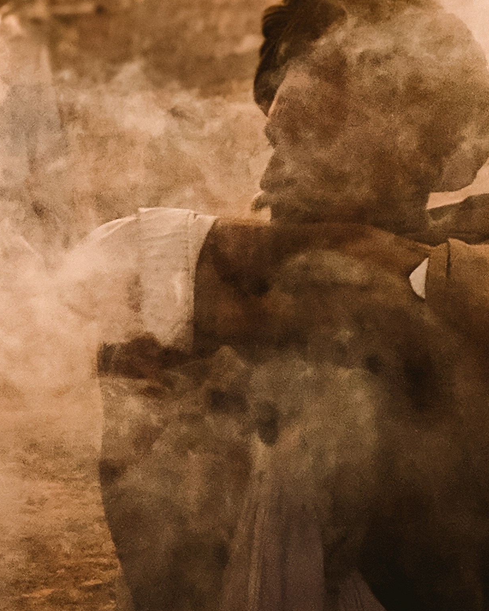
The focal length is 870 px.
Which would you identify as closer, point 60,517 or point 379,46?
point 379,46

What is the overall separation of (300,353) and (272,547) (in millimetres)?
397

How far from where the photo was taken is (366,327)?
1876mm

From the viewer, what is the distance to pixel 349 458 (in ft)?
6.15

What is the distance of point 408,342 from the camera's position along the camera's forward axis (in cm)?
186

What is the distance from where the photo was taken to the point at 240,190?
4940 millimetres

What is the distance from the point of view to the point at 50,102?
4937 mm

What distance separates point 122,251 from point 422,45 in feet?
2.75

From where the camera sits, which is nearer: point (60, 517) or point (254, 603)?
point (254, 603)

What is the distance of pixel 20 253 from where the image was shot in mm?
3185

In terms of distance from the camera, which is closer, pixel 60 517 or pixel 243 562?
pixel 243 562

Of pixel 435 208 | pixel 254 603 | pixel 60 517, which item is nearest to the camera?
pixel 254 603

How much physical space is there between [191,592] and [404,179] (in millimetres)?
1038

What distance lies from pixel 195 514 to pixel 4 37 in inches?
332

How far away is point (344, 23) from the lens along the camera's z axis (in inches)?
78.5

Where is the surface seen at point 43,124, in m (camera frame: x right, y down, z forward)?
(-0.97, -0.89, 4.24)

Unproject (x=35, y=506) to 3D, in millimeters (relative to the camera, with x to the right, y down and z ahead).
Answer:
(-861, 819, 3848)

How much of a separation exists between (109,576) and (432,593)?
1.70 m

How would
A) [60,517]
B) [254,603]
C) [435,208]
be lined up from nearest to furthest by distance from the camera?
1. [254,603]
2. [435,208]
3. [60,517]

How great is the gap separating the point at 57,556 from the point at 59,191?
138cm

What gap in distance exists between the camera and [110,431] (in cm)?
203

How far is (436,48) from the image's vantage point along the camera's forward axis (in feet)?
6.47

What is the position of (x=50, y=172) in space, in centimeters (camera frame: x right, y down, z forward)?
(-79, -55, 358)
